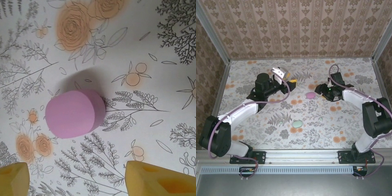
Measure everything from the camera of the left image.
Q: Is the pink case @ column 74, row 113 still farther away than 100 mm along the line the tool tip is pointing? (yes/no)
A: No.
